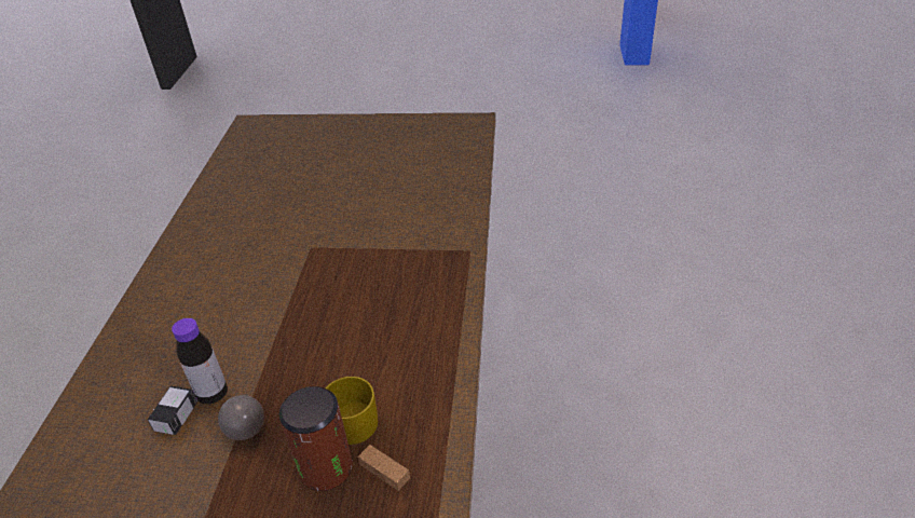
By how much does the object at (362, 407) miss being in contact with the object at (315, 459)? ~0.5 centimeters
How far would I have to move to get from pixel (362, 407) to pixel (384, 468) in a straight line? ~11.0 centimeters
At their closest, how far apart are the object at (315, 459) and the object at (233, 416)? ~6.7 centimeters
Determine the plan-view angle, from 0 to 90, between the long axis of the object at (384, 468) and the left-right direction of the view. ~37°
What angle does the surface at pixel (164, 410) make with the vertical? ~90°
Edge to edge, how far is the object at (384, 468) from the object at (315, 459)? ~0.8 centimeters
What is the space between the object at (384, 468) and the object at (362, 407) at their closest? ~2.0 centimeters
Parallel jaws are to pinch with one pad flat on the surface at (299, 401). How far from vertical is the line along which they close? ~0°
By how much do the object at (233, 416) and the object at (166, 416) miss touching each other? ~6.1 centimeters
